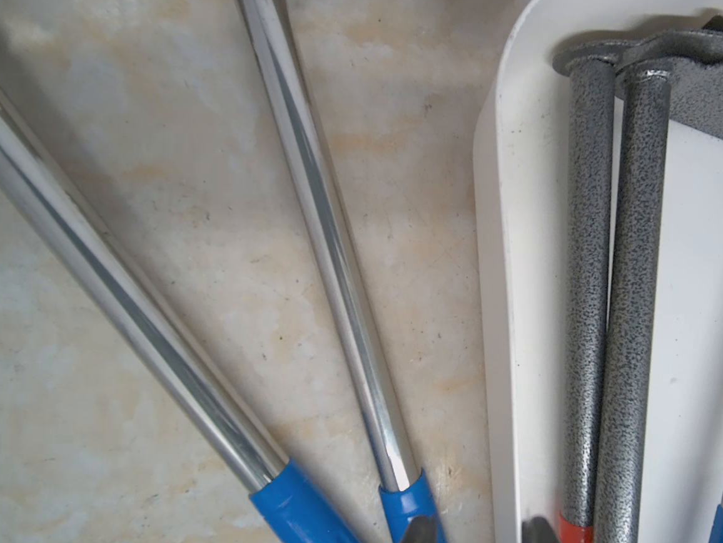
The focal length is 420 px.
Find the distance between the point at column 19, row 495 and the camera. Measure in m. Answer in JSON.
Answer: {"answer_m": 0.238}
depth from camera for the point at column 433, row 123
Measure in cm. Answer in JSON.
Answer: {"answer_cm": 22.3}
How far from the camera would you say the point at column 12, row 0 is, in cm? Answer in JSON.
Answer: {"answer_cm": 22.5}
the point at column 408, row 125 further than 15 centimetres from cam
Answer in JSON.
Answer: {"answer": true}
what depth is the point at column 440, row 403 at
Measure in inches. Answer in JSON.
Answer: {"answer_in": 9.1}
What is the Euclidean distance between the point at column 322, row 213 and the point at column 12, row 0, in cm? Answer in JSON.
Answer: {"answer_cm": 15.6}
